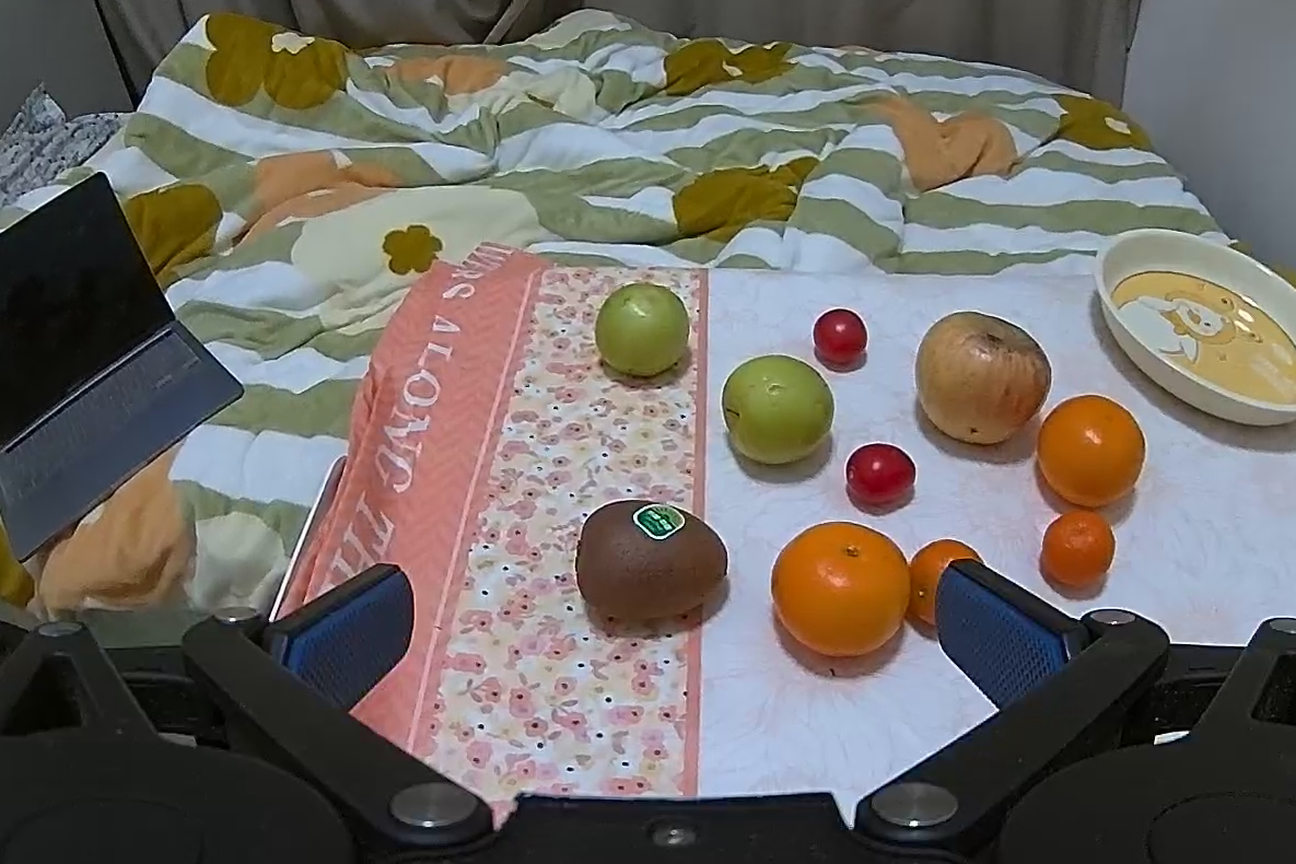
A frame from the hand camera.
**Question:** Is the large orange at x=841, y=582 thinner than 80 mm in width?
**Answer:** Yes.

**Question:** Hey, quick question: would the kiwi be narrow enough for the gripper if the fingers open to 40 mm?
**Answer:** No.

